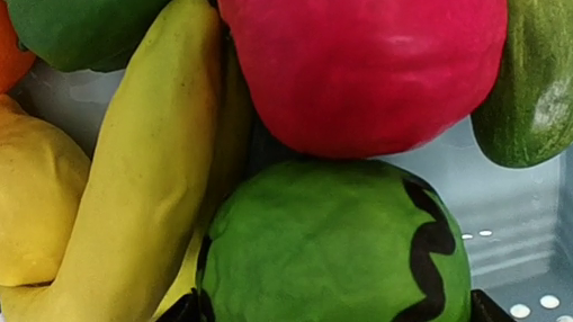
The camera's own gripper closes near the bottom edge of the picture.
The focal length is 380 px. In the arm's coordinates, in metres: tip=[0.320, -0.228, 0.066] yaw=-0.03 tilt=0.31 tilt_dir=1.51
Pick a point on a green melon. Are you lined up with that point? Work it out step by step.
Green melon: at (333, 276)
Spot straight below the gripper: (332, 311)
Offset right in the picture: about 0.000 m
Offset up in the picture: about 0.024 m
Picture right, in the arm's axes = (cos(yaw), sin(yaw)) = (cos(-0.03), sin(-0.03)) = (1.000, -0.030)
Picture up, in the arm's axes = (-sin(yaw), cos(yaw)) = (0.030, 1.000)
Move = offset right * picture right + offset up * picture up = 0.000 * (1.000, -0.030) + 0.024 * (0.030, 1.000) = (0.001, 0.024) m
New position = tip + move = (0.320, -0.228) + (0.001, 0.024) = (0.321, -0.204) m
Distance to move = sqrt(0.001^2 + 0.024^2) = 0.024 m
Lined up (within 0.02 m)? 0.024 >= 0.02, so no
